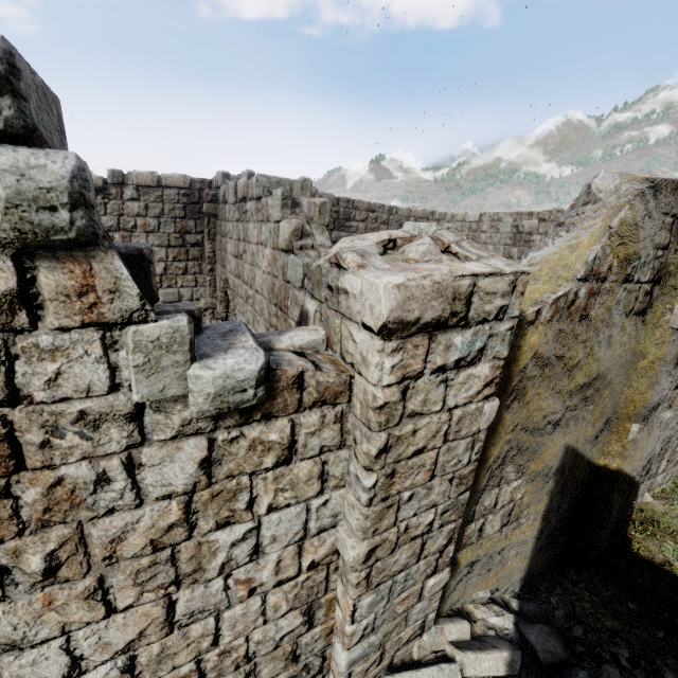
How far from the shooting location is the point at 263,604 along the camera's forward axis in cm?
291

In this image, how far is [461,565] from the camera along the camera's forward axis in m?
4.27

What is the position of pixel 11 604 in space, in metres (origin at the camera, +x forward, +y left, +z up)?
(1.98, 1.91, -1.55)

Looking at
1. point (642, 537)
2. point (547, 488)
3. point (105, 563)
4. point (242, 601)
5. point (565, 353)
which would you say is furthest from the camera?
point (642, 537)

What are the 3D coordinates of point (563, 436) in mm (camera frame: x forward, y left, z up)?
(4398, -2907, -1271)

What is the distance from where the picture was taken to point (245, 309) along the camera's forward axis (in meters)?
7.64

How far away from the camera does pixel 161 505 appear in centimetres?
221

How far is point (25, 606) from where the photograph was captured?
2018 millimetres

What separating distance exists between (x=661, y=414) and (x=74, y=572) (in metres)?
7.66

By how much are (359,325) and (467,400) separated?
1163 millimetres

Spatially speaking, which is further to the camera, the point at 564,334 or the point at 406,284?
the point at 564,334

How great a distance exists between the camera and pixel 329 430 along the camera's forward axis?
2.64 m

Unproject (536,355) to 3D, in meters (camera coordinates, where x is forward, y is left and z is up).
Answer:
(3.52, -2.05, -0.17)

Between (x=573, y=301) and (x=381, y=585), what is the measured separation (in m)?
3.45

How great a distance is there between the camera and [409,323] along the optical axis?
2.20m

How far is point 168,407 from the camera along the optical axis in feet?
6.69

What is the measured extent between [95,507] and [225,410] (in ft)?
3.06

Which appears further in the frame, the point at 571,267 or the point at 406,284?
the point at 571,267

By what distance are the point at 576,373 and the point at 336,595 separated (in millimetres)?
3639

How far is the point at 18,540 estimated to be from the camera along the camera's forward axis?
6.22 feet

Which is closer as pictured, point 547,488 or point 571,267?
point 571,267

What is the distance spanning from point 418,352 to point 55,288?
6.81ft

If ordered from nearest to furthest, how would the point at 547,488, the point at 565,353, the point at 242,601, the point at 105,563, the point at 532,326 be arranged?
the point at 105,563, the point at 242,601, the point at 532,326, the point at 565,353, the point at 547,488
